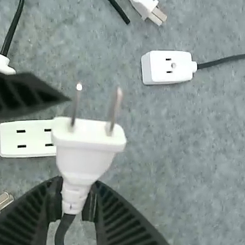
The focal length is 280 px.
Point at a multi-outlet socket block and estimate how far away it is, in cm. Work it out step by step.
Pixel: (25, 140)
Edges: (21, 121), (23, 157)
Apparent size = √((23 - 21)² + (157 - 121)²) = 36 px
Real size ≈ 2.9 cm
Distance = focal length × real size / apparent size = 280 × 2.9 / 36 = 22.6 cm
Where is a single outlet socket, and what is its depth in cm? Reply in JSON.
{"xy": [168, 66], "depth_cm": 27.1}
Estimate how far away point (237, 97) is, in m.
0.329
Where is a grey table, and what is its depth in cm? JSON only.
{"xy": [210, 179], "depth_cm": 31.4}
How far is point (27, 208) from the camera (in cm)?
10.2
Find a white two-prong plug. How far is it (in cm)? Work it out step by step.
Pixel: (87, 141)
Edges: (57, 154), (123, 147)
Apparent size = √((123 - 57)² + (154 - 147)²) = 66 px
Real size ≈ 2.1 cm
Distance = focal length × real size / apparent size = 280 × 2.1 / 66 = 8.9 cm
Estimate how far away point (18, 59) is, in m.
0.240
